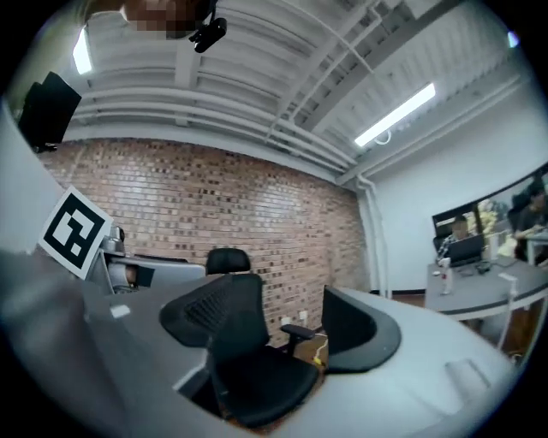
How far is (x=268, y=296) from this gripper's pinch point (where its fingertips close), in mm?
1282

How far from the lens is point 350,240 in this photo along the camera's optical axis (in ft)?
6.862

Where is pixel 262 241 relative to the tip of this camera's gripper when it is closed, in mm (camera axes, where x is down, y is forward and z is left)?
(214, 1181, 133)

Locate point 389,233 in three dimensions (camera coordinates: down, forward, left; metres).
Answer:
(0.341, 1.997, -2.179)

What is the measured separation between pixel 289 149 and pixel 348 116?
1.088 meters

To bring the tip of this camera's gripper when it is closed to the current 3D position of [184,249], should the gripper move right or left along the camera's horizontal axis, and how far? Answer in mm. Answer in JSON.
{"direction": "left", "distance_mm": 737}

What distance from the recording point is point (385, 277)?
177.1cm

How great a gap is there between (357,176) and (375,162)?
39.5 cm

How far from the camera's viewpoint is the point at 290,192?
1676mm

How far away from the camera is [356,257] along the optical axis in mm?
2071

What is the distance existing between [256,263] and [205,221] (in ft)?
2.022

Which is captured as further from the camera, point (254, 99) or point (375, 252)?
point (375, 252)

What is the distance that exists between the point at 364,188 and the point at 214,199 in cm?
267.8

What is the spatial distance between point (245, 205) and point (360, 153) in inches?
101.34

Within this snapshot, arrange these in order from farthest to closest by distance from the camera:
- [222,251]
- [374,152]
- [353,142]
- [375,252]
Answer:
[375,252]
[353,142]
[374,152]
[222,251]

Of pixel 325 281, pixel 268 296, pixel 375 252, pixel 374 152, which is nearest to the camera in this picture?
pixel 268 296

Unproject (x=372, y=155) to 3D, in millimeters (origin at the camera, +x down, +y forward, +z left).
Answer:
(-1033, 1780, -1640)

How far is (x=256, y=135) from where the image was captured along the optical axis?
1358 millimetres

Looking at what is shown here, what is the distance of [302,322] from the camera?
1.225 m

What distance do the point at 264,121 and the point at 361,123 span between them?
1.545 meters

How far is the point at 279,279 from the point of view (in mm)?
1259

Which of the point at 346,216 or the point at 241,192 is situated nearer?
the point at 241,192

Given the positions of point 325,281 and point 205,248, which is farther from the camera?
point 325,281

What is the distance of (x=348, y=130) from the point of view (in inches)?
68.00

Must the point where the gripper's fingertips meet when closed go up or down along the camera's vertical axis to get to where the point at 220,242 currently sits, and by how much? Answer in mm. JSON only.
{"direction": "down", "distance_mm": 187}

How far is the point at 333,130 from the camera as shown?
1753 mm

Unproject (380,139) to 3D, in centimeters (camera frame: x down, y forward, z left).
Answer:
(-145.4, 184.4, -200.1)
